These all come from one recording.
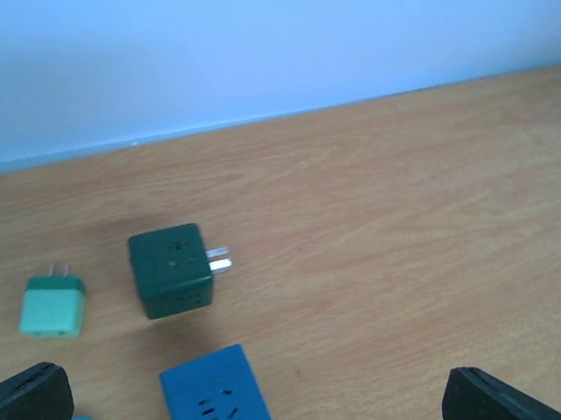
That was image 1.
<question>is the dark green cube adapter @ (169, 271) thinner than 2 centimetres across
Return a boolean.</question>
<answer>false</answer>
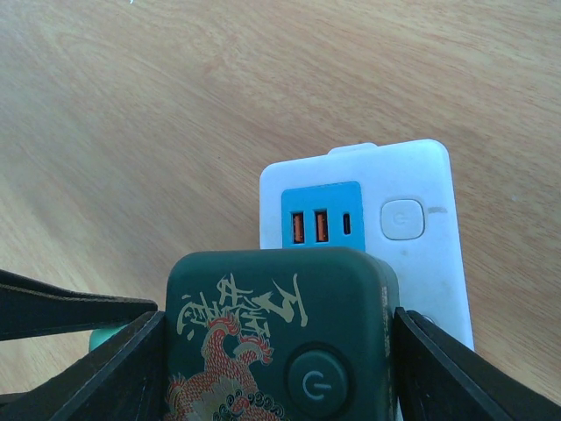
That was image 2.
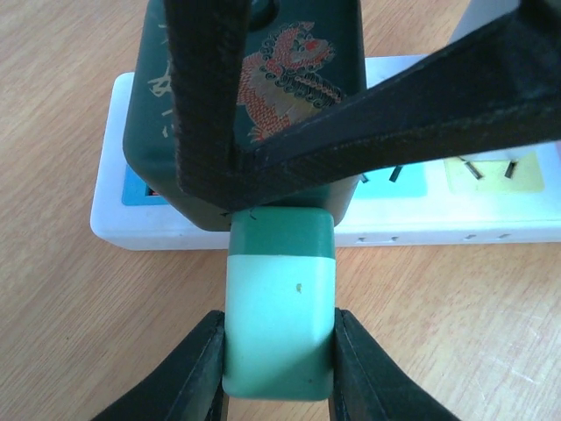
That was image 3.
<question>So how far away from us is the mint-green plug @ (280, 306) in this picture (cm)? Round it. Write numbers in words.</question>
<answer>eight centimetres</answer>
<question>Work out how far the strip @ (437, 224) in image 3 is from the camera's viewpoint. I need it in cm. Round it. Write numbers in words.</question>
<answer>twelve centimetres</answer>
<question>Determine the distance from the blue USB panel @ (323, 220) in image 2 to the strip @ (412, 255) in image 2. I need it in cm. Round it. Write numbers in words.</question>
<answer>four centimetres</answer>
